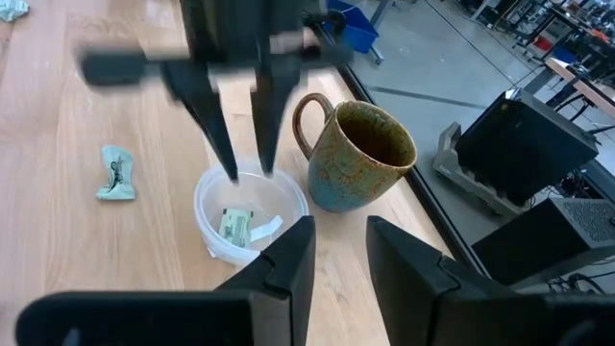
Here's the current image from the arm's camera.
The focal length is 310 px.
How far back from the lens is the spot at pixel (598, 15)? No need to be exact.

Depth: 3.5 m.

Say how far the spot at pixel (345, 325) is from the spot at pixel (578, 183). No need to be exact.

Approximately 2.7 m.

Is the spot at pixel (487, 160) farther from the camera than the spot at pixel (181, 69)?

yes

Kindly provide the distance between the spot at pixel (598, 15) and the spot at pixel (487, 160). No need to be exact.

I'd say 3.1 m.

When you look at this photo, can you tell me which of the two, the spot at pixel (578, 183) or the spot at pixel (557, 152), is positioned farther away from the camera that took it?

The spot at pixel (578, 183), it's more distant.

